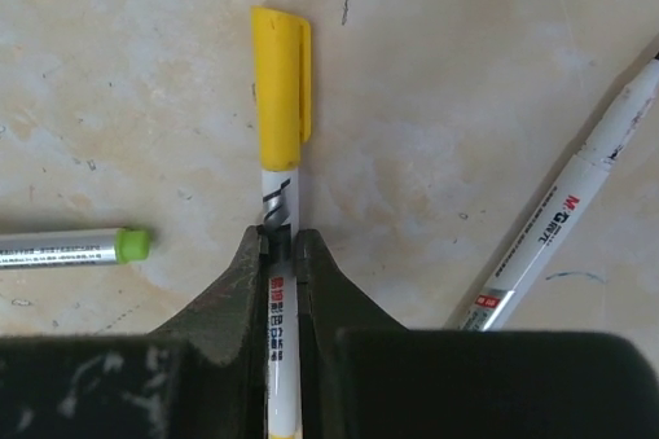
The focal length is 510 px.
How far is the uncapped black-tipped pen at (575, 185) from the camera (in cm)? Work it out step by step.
Actual size: about 1.0 cm
Edge pixels: (560, 174), (594, 198)
Size in the image = sqrt((594 - 560)^2 + (198 - 174)^2) = 42 px
Depth = focal length * actual size / size in the image = 510 * 1.0 / 42 = 12.1 cm
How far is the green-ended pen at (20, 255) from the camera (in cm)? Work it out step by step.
Actual size: about 1.0 cm
Edge pixels: (19, 234), (21, 269)
Size in the image = sqrt((21 - 19)^2 + (269 - 234)^2) = 35 px
Depth = focal length * actual size / size in the image = 510 * 1.0 / 35 = 14.6 cm
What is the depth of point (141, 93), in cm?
14.1
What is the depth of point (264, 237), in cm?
13.2
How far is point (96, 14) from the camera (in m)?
0.13
